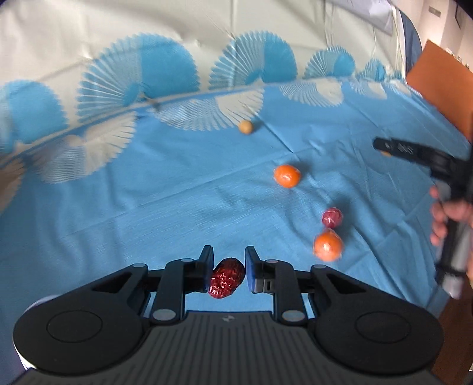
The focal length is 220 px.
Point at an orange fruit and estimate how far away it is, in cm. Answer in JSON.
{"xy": [286, 175], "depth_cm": 32.4}
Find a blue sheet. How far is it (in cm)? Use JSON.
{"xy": [176, 191], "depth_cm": 32.2}
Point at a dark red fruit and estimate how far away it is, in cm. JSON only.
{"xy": [229, 273], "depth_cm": 13.1}
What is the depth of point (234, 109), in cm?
44.8
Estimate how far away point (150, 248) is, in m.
0.27
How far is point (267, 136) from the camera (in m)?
0.40
